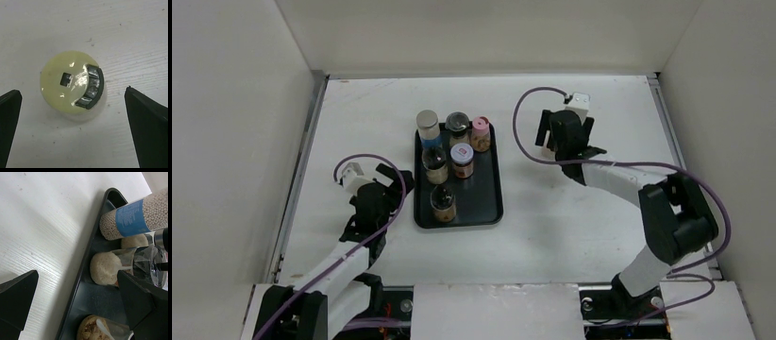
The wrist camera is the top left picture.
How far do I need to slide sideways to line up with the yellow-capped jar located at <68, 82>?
Left by 3 mm.
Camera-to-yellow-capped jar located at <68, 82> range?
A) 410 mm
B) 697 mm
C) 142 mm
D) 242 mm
C) 142 mm
